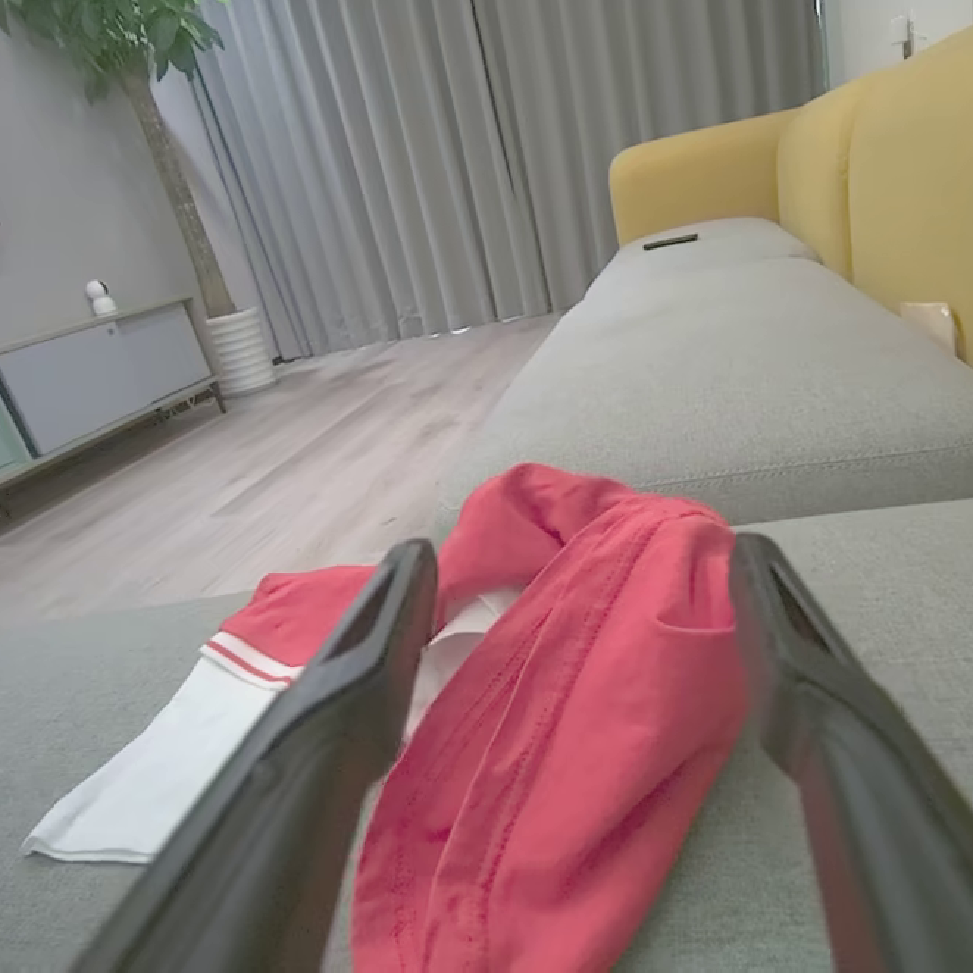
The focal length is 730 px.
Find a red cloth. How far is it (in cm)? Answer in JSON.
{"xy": [581, 725], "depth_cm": 21.8}
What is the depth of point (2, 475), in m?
2.068
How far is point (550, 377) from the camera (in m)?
0.911
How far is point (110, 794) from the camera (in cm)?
30.2
